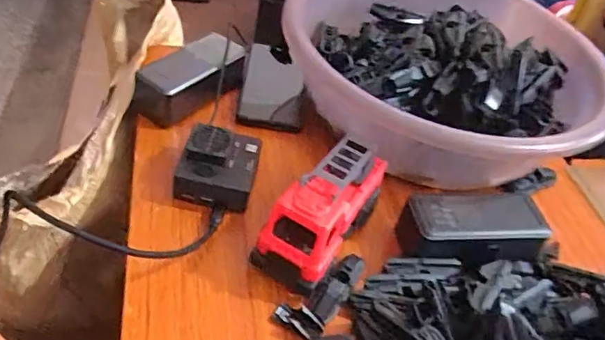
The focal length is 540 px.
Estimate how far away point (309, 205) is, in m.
0.441
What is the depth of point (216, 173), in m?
0.492
